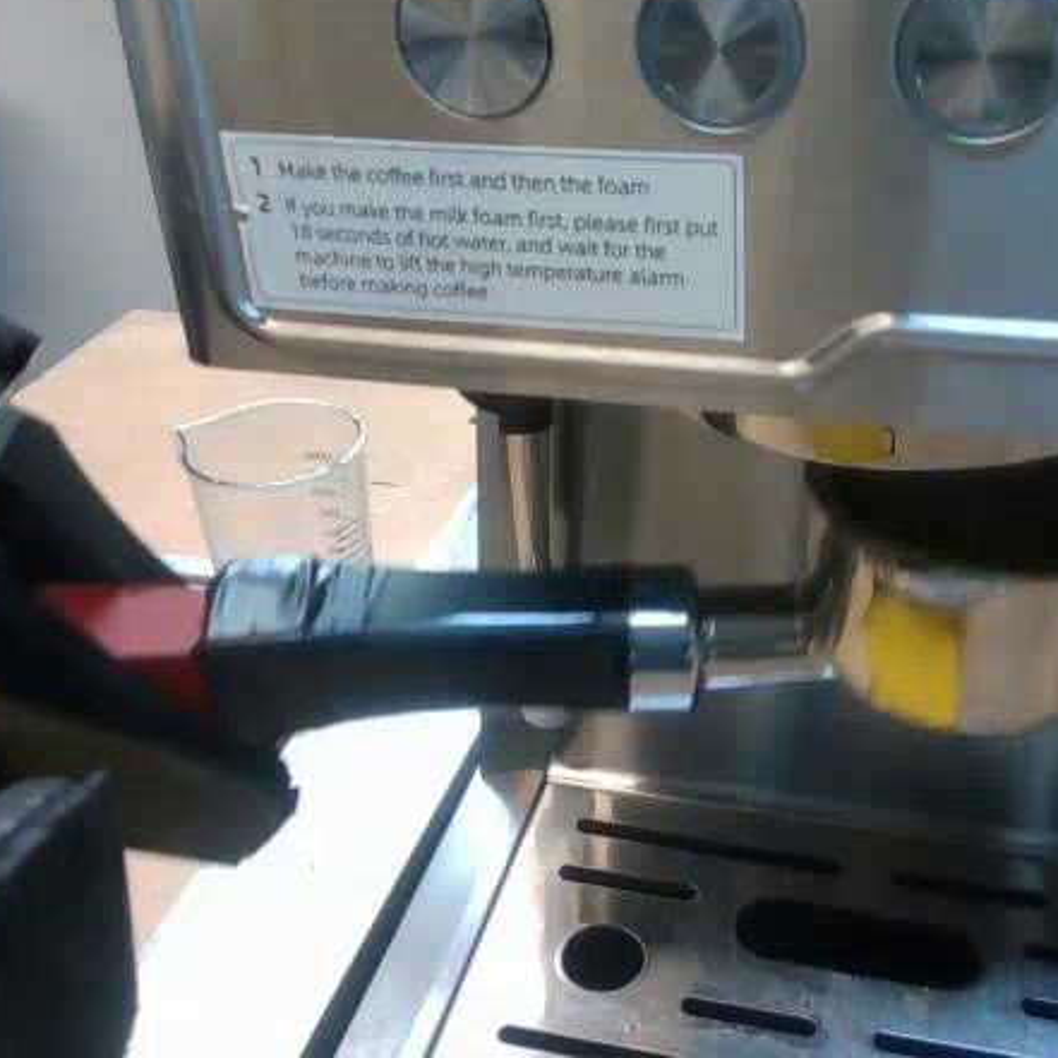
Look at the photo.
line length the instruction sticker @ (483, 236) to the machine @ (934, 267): 2.3 inches
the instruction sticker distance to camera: 7.6 inches
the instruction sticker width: 1.0 inches
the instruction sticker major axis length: 2.8 inches
